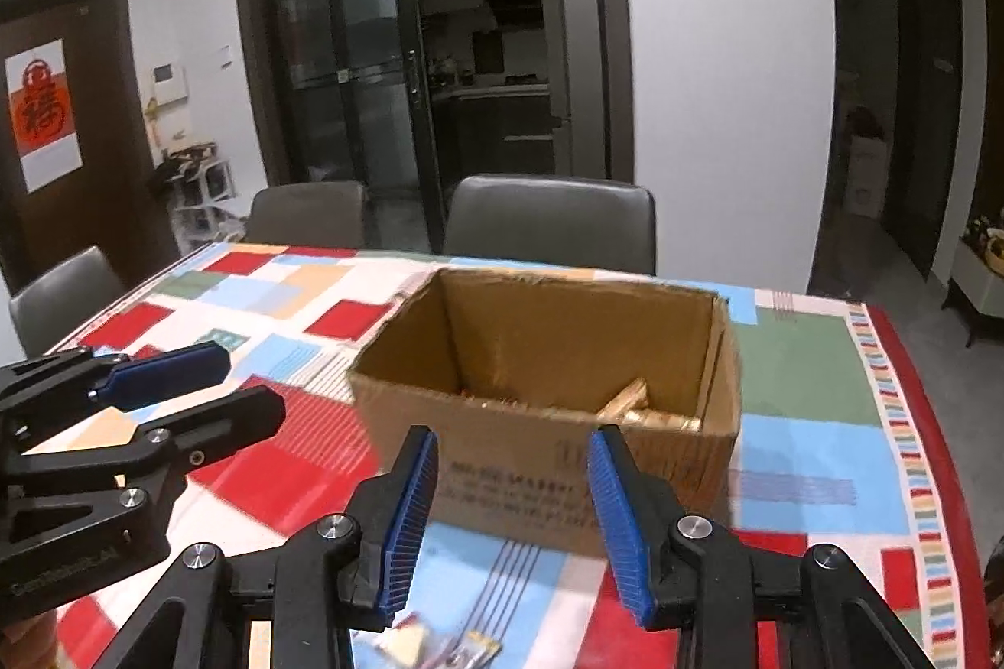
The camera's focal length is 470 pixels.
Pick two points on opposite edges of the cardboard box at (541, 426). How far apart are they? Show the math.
Real size ≈ 20.3 cm
Edge pixels: (531, 542), (555, 275)
Apparent size = √((555 - 531)² + (542 - 275)²) = 268 px
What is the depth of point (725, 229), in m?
1.332
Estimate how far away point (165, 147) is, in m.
1.763
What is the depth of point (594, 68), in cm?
133.1
